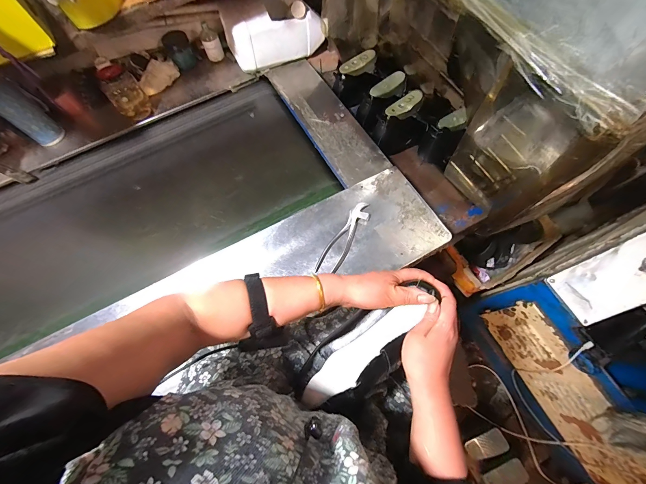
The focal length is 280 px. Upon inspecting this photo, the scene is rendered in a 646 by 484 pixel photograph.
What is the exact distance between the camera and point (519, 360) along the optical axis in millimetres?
936

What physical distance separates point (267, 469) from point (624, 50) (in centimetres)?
55.9

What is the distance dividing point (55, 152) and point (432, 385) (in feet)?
3.572

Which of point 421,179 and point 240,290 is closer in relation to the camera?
point 240,290

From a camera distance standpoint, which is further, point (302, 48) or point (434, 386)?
point (302, 48)

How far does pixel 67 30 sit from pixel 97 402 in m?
0.722

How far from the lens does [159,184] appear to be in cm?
71.9

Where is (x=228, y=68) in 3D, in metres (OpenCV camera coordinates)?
(-0.296, -0.543, 0.887)

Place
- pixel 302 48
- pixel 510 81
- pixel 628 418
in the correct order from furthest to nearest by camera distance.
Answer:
pixel 302 48 → pixel 628 418 → pixel 510 81

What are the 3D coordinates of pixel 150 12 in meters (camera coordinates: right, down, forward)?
(-0.371, -0.493, 0.611)

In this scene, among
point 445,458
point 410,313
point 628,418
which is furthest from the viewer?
point 628,418

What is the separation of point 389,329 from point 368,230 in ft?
0.888

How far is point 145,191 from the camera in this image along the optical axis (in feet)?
2.404

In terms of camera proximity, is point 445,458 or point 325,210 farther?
point 325,210

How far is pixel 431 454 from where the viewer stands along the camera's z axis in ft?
1.049

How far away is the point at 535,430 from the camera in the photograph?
0.996 metres

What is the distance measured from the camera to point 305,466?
0.762ft

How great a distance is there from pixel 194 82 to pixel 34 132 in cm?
43.8

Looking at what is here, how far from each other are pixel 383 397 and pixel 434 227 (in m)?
0.359

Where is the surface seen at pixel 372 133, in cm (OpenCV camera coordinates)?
(13.1, -28.6, 74.8)

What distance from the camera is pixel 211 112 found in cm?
81.7

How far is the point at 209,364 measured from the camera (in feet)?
1.541

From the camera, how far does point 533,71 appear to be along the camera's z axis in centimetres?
42.6
